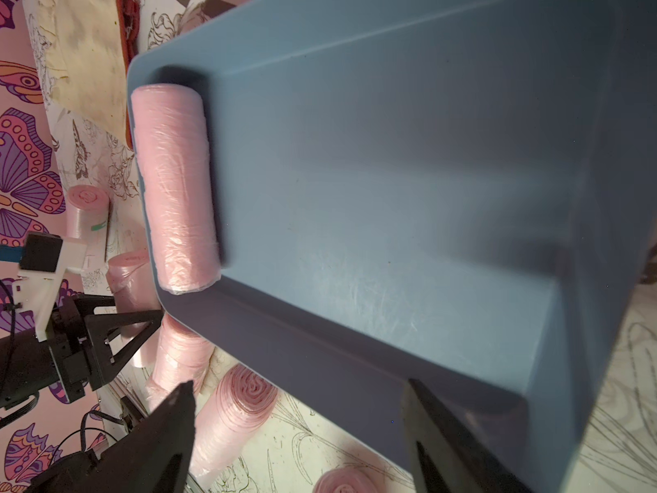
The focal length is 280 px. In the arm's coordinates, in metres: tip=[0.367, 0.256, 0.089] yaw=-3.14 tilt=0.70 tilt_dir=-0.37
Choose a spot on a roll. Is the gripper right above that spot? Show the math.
Roll: at (170, 130)
Going straight down, the gripper lands at: (387, 312)
Gap right in the image ~ -0.142 m
Gap up in the image ~ 0.095 m
Image right, in the arm's axes = (cos(yaw), sin(yaw)) = (cos(-3.14), sin(-3.14)) = (-1.000, -0.002)
Image up, in the arm's axes = (-sin(yaw), cos(yaw)) = (0.002, -1.000)
Move = gap right * image right + gap up * image up = -0.142 * (-1.000, -0.002) + 0.095 * (0.002, -1.000) = (0.142, -0.095) m
Target = tip + move = (0.367, 0.256) + (0.142, -0.095) = (0.509, 0.161) m
Length of the move = sqrt(0.142**2 + (-0.095)**2) = 0.171 m
Lined up (within 0.02 m)? 0.171 >= 0.02, so no
